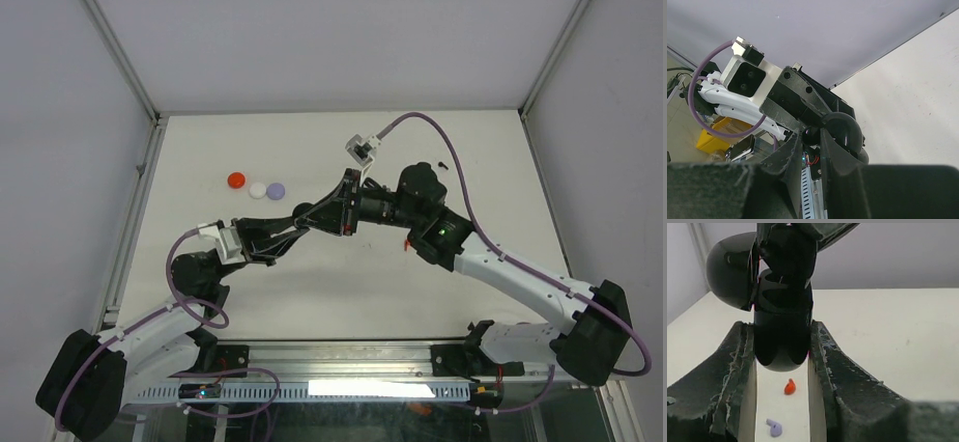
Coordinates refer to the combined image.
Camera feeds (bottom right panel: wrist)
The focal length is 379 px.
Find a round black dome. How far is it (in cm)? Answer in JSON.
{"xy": [731, 275], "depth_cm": 12.3}
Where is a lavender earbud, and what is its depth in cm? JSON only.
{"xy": [775, 428], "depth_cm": 49.3}
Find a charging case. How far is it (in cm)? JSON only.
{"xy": [782, 325], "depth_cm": 12.3}
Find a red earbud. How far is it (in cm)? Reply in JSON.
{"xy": [790, 386], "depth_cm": 56.1}
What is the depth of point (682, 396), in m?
0.08
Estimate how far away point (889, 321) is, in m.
0.68
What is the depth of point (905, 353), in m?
0.59
